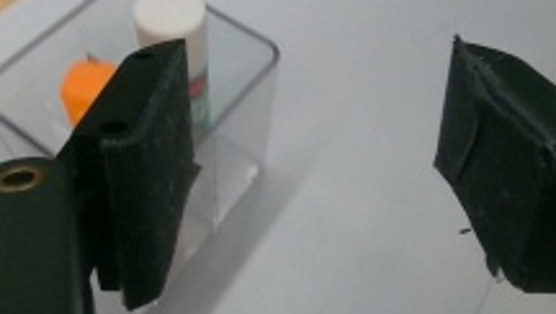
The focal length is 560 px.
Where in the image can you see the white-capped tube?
(171,14)

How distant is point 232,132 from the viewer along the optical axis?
203 mm

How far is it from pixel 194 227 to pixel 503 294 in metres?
0.142

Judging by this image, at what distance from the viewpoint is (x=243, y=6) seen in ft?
1.099

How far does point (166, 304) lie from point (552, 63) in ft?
0.843

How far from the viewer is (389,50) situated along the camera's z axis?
0.325 m

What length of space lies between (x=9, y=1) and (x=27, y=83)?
0.203 m

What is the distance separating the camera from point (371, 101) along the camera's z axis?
304 mm

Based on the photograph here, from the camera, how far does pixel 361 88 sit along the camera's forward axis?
0.308m

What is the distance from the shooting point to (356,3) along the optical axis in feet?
1.124

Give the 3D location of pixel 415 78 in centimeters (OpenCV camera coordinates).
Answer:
(7.8, -4.5, 31.5)

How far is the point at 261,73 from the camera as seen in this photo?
0.651ft

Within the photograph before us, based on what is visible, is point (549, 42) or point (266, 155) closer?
point (266, 155)

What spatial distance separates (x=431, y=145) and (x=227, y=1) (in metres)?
0.148

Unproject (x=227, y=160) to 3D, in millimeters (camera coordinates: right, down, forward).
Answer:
(-20, 1, 221)

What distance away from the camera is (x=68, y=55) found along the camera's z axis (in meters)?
0.194

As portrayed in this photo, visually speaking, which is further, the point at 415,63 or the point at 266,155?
the point at 415,63

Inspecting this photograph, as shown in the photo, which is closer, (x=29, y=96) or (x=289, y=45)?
(x=29, y=96)
